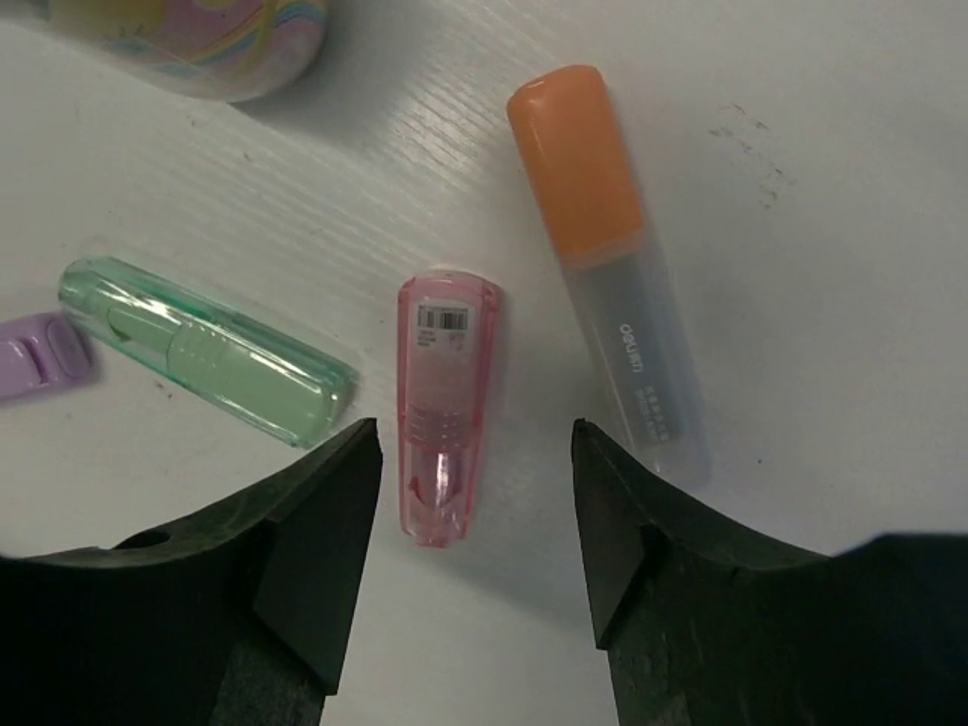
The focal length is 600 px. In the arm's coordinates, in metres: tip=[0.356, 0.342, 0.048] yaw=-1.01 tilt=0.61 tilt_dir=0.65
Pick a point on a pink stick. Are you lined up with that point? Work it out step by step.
Pink stick: pixel (442, 406)
Going straight down, the gripper lands at: (481, 410)
Error right in the image ~ -0.011 m
Error up in the image ~ 0.001 m
Image right, in the arm's axes = (cos(yaw), sin(yaw)) = (cos(-1.01), sin(-1.01)) = (0.532, -0.847)
Image up, in the arm's axes = (-sin(yaw), cos(yaw)) = (0.847, 0.532)
Move = error right * image right + error up * image up = -0.011 * (0.532, -0.847) + 0.001 * (0.847, 0.532) = (-0.005, 0.010) m
Target = tip + move = (0.356, 0.342) + (-0.005, 0.010) = (0.351, 0.352) m
Length of the move = sqrt((-0.005)**2 + 0.010**2) = 0.011 m
Lined up (within 0.02 m)? 0.011 < 0.02, so yes
